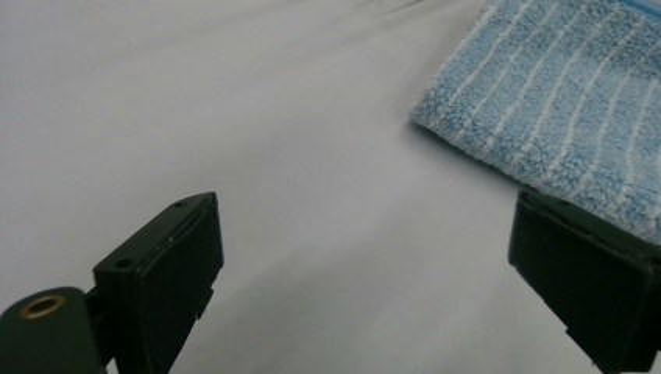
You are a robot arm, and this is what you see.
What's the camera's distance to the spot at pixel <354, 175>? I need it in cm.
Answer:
16.2
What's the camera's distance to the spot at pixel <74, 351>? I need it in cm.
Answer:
4.7
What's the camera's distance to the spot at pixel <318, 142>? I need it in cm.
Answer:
17.2
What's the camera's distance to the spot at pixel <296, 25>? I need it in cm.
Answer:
23.0
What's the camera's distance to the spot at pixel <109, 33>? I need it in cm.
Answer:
21.2
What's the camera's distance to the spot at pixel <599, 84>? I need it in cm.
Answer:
19.1
